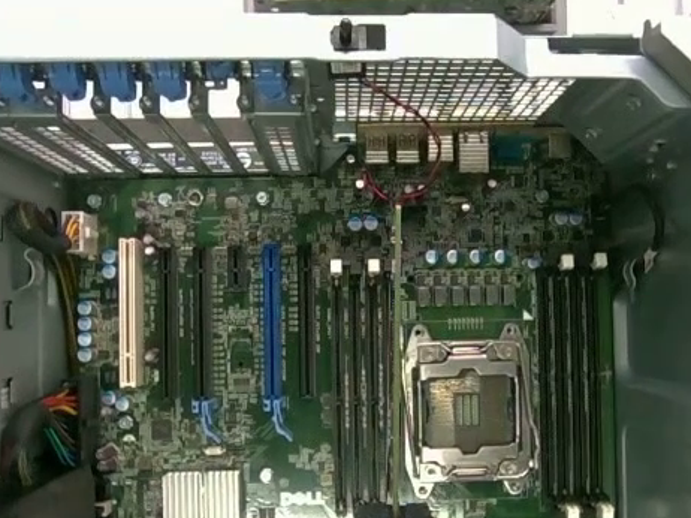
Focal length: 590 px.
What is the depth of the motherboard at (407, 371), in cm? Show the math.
True size ≈ 30.4 cm
Edges: (102, 396), (610, 356)
Size in the image = √((610 − 102)² + (396 − 356)²) = 510 px
Distance = focal length × true size / size in the image = 590 × 30.4 / 510 = 35.2 cm
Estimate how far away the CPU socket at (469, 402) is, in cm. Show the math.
True size ≈ 8.3 cm
Edges: (466, 341), (473, 481)
Size in the image = √((473 − 466)² + (481 − 341)²) = 140 px
Distance = focal length × true size / size in the image = 590 × 8.3 / 140 = 35.0 cm
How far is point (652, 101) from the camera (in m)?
0.237
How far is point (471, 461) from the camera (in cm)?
35.1
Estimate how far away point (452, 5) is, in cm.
30.8
